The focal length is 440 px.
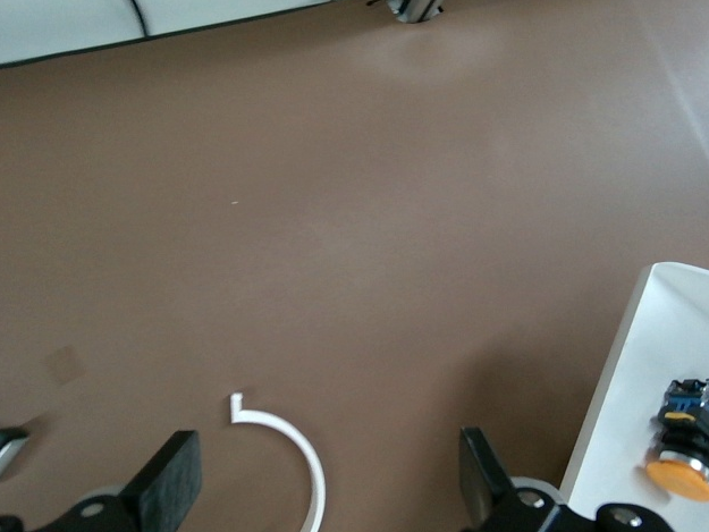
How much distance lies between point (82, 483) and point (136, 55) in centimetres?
42.0

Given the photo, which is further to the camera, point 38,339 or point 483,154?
point 483,154

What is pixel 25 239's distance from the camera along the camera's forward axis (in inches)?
15.76

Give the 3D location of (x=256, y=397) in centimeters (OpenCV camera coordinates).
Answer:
(-9.7, 13.1, 43.5)

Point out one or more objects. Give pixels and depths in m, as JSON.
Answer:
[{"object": "button", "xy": [685, 439], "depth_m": 0.356}, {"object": "drawer", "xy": [640, 405], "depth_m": 0.371}]

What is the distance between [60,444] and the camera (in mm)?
378

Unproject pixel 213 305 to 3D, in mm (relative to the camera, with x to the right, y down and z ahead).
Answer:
(-141, 40, 440)

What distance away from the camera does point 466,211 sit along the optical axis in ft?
1.82

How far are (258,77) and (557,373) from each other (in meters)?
0.51

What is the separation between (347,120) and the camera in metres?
0.53

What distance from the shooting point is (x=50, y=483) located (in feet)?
1.22

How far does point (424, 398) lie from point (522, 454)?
0.14 metres

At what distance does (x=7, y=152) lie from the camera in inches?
16.14

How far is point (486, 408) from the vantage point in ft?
1.68

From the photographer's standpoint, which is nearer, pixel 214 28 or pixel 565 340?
pixel 214 28

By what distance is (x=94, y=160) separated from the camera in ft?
1.42

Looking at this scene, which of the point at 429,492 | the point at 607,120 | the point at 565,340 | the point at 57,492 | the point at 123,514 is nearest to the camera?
the point at 123,514

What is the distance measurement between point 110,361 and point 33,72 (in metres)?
0.29
